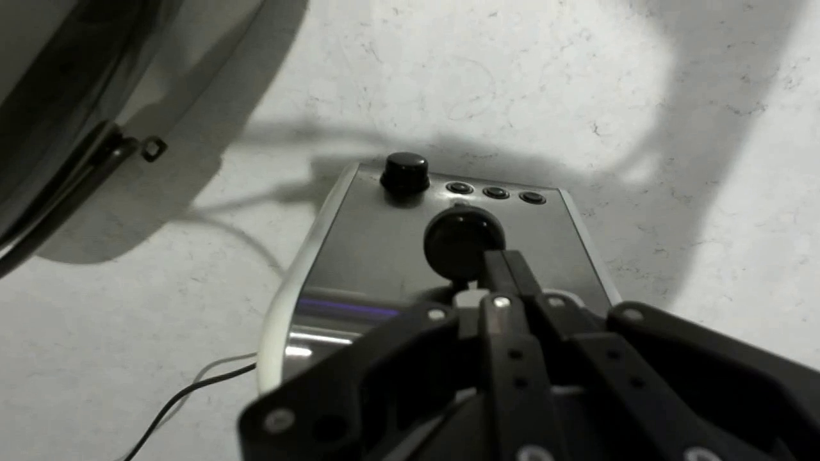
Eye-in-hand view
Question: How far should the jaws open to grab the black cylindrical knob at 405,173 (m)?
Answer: 0.027 meters

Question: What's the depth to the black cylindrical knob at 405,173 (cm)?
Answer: 26.7 centimeters

